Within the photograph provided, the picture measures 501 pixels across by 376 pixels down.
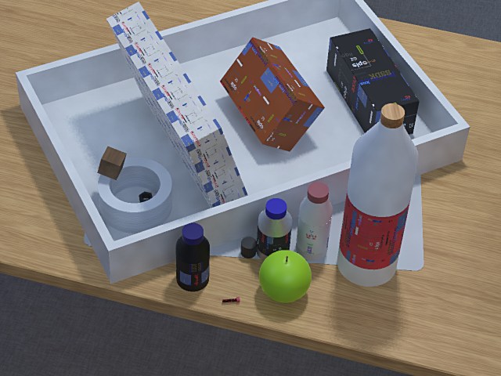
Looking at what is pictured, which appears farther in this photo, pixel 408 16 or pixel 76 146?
pixel 408 16

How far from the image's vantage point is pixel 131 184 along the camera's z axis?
6.063 ft

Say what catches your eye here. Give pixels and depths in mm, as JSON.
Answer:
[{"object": "bottle", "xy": [192, 258], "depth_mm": 1671}, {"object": "box", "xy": [369, 78], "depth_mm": 1927}]

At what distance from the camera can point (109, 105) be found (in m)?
1.971

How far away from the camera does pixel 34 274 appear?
1749 mm

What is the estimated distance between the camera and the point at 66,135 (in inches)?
75.64

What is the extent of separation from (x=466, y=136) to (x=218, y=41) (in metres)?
0.460

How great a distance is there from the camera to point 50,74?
75.96 inches

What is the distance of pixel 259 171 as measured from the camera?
1.884 meters

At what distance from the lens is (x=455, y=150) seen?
74.51 inches

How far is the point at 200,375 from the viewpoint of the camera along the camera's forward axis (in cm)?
243.2

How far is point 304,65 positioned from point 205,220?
444 mm

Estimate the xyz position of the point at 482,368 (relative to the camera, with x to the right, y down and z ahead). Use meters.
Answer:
(0.320, 0.248, 1.656)

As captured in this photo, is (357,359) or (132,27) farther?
(132,27)

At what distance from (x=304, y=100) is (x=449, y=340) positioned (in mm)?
430

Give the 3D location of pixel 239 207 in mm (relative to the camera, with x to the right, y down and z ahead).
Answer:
(-16, 28, 1741)

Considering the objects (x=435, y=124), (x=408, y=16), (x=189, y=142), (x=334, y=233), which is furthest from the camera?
(x=408, y=16)

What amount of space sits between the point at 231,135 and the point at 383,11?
4.599 feet
